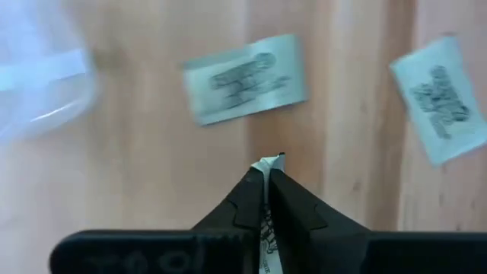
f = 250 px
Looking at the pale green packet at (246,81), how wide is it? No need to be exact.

4 cm

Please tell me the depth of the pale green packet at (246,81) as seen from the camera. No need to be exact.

14 cm

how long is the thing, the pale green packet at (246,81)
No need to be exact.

7 cm

